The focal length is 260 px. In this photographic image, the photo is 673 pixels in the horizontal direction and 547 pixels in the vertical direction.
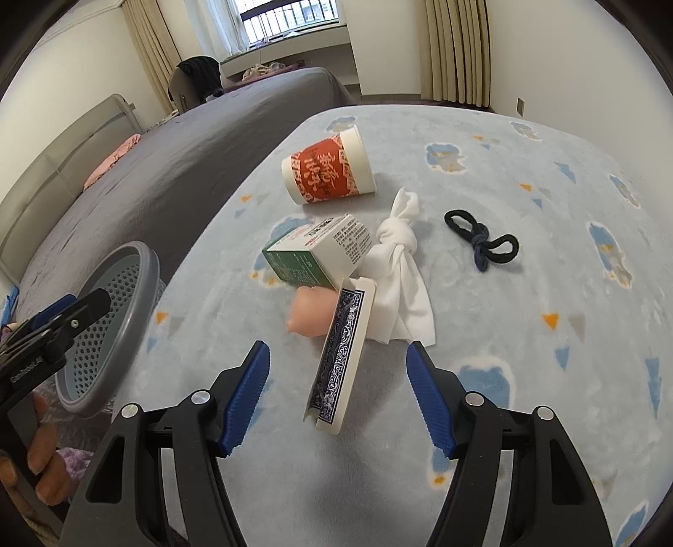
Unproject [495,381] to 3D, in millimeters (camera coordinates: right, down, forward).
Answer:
(98, 58, 132)

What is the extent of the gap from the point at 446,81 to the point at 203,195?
1875 millimetres

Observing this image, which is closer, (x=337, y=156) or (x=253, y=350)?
(x=253, y=350)

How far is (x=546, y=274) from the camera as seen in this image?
162 mm

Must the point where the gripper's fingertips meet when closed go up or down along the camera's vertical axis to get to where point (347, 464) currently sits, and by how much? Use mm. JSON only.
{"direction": "down", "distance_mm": 65}

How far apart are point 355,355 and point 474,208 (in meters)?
0.188

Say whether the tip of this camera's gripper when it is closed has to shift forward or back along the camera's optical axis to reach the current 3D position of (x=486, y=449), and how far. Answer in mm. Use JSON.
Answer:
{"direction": "back", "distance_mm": 78}

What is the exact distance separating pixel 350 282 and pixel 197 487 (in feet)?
0.372

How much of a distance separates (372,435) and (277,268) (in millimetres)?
135

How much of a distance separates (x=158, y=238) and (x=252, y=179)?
0.308 meters

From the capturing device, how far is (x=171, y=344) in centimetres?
19.3

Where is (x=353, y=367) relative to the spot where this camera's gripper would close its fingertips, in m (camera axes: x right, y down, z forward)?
(0.007, 0.004, -0.003)

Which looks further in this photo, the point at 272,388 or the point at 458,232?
the point at 458,232

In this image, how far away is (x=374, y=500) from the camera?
108 millimetres

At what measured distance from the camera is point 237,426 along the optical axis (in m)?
0.071

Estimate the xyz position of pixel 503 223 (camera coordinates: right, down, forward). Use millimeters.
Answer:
(154, -60, 200)

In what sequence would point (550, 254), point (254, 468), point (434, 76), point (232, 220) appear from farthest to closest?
point (434, 76)
point (232, 220)
point (550, 254)
point (254, 468)

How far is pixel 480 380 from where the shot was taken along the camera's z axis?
0.135 m

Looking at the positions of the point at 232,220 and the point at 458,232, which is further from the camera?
the point at 232,220

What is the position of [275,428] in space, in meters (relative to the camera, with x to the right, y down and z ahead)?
(-0.039, 0.089, 0.142)

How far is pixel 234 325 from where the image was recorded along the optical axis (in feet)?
0.633

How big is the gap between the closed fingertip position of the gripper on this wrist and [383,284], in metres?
0.061

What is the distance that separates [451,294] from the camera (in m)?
0.173

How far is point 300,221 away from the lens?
249mm

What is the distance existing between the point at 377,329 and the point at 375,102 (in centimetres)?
218.1

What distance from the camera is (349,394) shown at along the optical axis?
12.5 centimetres

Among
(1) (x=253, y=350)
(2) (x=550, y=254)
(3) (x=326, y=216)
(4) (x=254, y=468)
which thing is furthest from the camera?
(3) (x=326, y=216)
